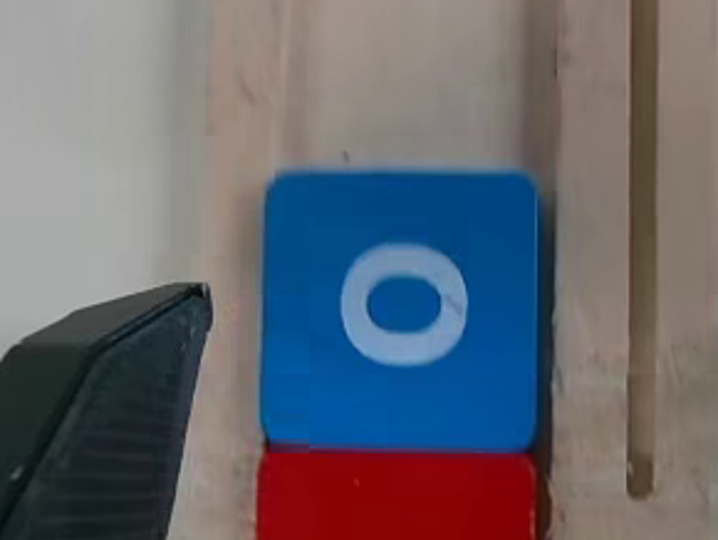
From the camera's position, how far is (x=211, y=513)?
127mm

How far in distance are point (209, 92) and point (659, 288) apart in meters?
0.063

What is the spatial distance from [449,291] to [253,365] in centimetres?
3.0

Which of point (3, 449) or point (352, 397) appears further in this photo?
point (352, 397)

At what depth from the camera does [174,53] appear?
0.142 meters

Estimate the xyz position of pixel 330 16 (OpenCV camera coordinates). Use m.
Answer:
(-0.004, -0.033, 0.128)

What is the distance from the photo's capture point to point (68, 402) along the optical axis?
72 millimetres

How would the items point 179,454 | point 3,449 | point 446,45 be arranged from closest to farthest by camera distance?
point 3,449 < point 179,454 < point 446,45

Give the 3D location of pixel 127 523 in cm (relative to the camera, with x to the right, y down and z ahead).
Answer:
(-1.9, 2.1, 8.3)

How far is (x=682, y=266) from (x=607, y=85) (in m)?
0.024

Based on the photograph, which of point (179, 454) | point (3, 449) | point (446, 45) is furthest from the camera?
point (446, 45)

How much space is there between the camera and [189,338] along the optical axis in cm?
9.8

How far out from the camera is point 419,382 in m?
0.112

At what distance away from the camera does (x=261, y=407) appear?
116 millimetres

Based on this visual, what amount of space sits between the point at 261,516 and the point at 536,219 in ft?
0.155

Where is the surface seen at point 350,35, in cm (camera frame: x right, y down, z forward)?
(-0.1, -3.1, 12.8)

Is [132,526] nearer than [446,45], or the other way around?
[132,526]

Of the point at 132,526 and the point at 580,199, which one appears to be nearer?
the point at 132,526

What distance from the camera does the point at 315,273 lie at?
0.115 m

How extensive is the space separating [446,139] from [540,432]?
3.9cm

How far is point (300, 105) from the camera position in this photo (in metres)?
0.128

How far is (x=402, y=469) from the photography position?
112 millimetres

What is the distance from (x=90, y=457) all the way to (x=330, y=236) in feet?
0.156
